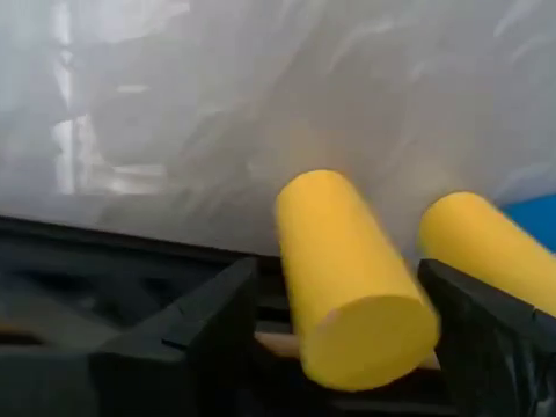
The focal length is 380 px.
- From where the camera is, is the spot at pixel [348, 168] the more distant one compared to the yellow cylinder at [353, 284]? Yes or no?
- yes
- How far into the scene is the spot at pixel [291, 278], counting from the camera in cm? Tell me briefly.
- Close to 10.0 centimeters.
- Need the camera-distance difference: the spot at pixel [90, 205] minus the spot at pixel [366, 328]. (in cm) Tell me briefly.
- It's 4.3 centimeters farther away.
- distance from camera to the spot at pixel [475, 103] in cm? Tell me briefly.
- Roughly 12.0 centimeters from the viewpoint.
